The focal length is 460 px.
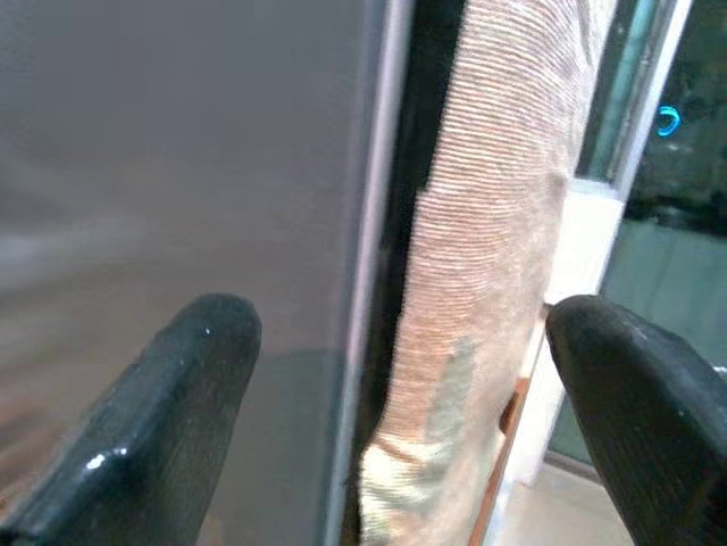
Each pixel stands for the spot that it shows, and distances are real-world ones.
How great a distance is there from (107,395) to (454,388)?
14.4 cm

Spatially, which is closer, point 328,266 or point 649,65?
point 328,266

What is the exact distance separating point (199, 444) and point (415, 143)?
9.9 cm

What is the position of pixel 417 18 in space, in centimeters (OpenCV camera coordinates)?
(1.5, -6.9, 12.6)

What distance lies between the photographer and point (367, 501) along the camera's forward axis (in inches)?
7.09

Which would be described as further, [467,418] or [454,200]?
[467,418]

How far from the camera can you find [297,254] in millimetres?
164

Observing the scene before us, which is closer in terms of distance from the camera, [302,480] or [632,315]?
[632,315]

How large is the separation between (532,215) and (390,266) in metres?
0.067

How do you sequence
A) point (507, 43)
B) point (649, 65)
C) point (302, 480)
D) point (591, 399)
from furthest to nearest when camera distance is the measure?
point (649, 65)
point (302, 480)
point (507, 43)
point (591, 399)

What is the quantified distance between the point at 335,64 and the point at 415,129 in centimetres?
3.1

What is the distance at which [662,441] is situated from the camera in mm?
65

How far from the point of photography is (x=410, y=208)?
14.2cm

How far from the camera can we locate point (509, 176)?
15.5cm

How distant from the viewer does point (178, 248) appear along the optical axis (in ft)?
0.627

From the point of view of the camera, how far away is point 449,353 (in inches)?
6.75

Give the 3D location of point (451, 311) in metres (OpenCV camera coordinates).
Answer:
(0.031, 0.013, 0.163)

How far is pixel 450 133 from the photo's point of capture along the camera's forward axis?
13.5 cm

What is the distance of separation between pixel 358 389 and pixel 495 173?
0.090 metres

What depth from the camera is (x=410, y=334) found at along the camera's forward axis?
16.0 centimetres

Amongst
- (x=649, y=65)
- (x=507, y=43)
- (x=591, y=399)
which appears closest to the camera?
(x=591, y=399)

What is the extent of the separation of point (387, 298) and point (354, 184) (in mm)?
39

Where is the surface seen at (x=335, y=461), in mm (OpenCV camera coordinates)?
(-11, 75, 184)
